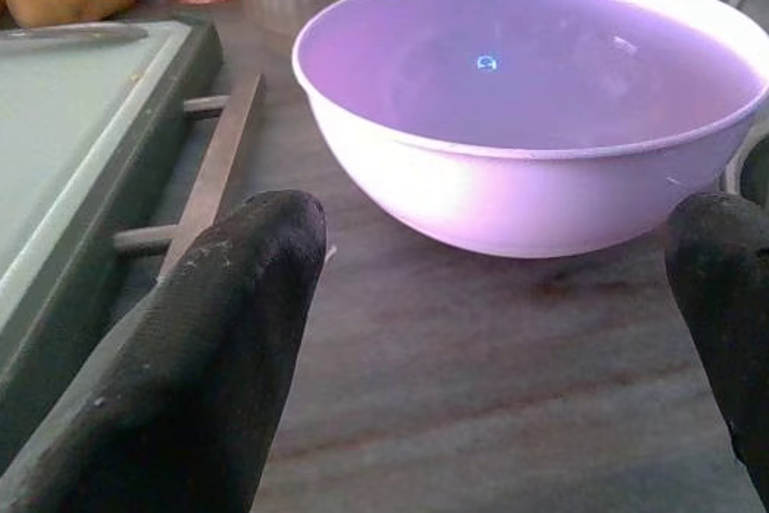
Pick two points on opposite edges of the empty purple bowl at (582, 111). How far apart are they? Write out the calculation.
Real size ≈ 10.5 cm
Edge pixels: (313, 111), (755, 111)
Size in pixels = 755 − 313 = 442 px
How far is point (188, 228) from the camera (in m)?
0.184
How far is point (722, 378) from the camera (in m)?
0.082
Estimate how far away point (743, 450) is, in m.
0.077
